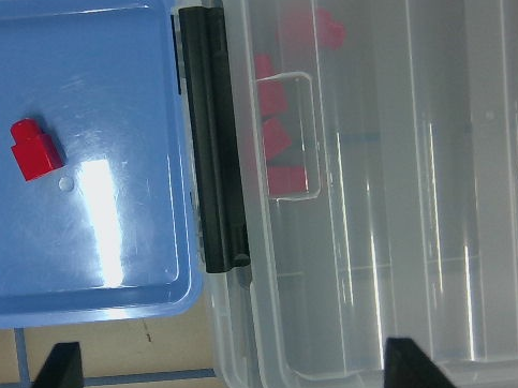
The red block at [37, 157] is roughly 39 mm across.
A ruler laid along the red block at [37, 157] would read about 57 mm.
